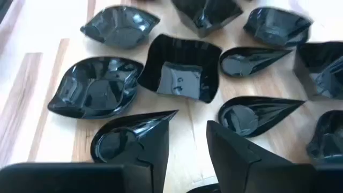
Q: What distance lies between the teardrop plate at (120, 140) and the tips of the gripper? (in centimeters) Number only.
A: 10.7
